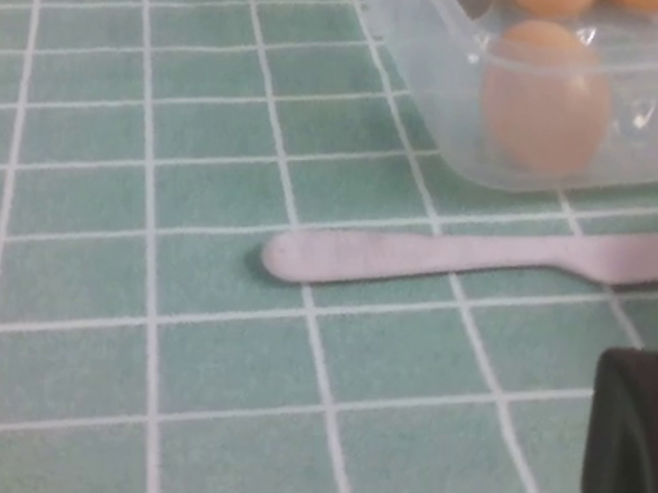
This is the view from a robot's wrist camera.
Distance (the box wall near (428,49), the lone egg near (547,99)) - 2.1in.
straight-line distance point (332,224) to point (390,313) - 1.8in.
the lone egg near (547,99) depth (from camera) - 12.3in.
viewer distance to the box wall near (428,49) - 13.6in.
